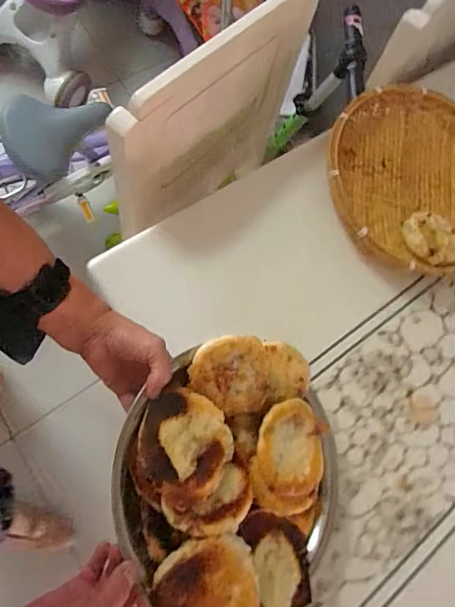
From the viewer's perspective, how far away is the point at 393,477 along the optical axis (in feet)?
2.18

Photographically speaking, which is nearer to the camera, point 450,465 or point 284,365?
point 284,365

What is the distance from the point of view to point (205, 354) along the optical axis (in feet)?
1.73

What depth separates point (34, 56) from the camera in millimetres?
1198

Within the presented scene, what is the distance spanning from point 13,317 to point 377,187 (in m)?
0.56

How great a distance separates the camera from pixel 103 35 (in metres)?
1.15

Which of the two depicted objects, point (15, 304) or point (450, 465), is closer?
point (15, 304)

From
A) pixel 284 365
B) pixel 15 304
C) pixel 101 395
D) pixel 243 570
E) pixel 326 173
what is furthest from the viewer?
pixel 101 395

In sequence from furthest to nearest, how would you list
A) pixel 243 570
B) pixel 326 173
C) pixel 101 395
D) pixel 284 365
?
pixel 101 395, pixel 326 173, pixel 284 365, pixel 243 570

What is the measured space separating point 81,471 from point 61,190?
2.290 ft

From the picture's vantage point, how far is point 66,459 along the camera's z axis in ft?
3.97

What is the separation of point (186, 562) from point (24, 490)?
0.84m

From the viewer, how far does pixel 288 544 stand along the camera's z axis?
0.55 meters

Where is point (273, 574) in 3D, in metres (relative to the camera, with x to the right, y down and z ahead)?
(0.042, 0.265, 0.535)

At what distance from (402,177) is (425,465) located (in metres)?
0.41

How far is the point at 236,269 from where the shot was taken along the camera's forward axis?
0.64 m

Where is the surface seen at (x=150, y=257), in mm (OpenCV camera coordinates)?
(-105, -64, 618)

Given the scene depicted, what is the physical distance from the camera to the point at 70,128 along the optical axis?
825mm

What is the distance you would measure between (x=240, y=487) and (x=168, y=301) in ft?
0.78

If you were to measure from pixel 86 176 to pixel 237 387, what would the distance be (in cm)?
81.4

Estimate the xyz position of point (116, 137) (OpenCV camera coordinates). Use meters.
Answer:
(-0.124, -0.186, 0.487)

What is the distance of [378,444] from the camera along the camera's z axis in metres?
0.66
